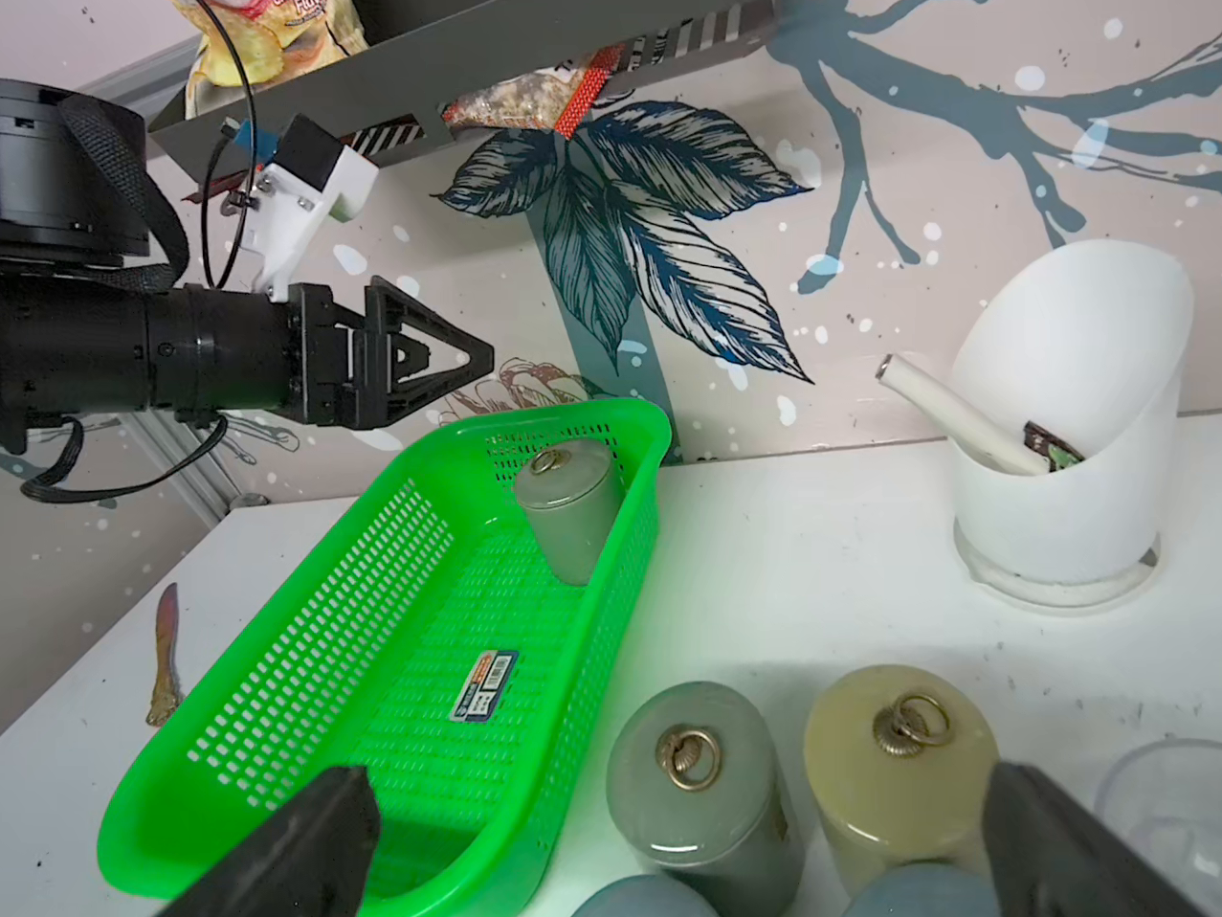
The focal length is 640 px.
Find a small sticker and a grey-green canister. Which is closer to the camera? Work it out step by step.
Small sticker: pixel (475, 704), depth ≈ 45.9 cm
Grey-green canister: pixel (699, 800), depth ≈ 27.3 cm
Depths: 27.3 < 45.9
Answer: grey-green canister
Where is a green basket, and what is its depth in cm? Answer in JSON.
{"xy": [424, 585], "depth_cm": 56.3}
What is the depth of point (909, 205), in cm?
51.3
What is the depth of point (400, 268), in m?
0.64
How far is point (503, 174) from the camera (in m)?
0.57
